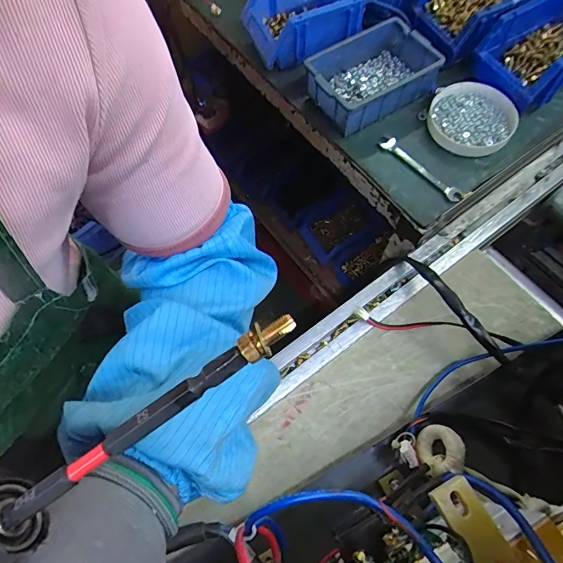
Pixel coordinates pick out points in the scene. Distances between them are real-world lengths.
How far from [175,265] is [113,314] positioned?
6.14 inches

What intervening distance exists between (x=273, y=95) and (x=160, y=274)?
1.281 feet

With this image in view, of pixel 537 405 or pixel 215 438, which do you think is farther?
pixel 537 405

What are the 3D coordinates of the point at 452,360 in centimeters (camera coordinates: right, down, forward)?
(18.1, 8.4, 43.4)

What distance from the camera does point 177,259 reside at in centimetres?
28.1

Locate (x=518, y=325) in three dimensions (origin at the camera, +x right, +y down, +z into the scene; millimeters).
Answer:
(257, 48, 447)

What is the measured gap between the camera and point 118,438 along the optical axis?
0.368 feet

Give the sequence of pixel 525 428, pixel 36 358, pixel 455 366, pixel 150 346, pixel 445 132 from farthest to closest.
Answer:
pixel 445 132 → pixel 455 366 → pixel 525 428 → pixel 150 346 → pixel 36 358

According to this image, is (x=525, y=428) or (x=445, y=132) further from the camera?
(x=445, y=132)

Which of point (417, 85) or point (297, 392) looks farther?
point (417, 85)

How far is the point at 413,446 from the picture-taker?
0.364 meters

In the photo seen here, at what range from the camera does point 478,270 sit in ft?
1.597

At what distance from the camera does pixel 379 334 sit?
445 mm

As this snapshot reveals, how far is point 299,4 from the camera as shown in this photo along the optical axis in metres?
0.587

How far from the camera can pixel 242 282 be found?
0.299 metres

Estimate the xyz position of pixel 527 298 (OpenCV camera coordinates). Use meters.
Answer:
(0.279, 0.020, 0.465)

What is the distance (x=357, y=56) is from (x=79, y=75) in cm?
47.7

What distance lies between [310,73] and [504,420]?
17.53 inches

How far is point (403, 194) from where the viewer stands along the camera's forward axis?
1.638 ft

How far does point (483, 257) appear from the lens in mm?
496

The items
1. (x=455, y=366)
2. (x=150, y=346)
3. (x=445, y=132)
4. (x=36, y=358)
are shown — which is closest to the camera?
(x=36, y=358)

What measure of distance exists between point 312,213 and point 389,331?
50.8cm

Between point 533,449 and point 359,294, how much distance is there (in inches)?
8.56
